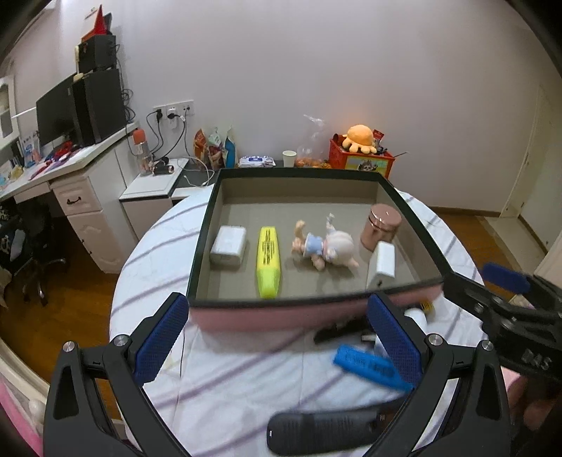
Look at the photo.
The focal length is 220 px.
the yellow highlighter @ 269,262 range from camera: 24.6cm.
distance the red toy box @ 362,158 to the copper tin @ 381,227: 90.1cm.
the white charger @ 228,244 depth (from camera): 25.6cm.
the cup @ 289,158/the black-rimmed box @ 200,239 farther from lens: The cup.
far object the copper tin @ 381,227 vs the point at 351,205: The point at 351,205.
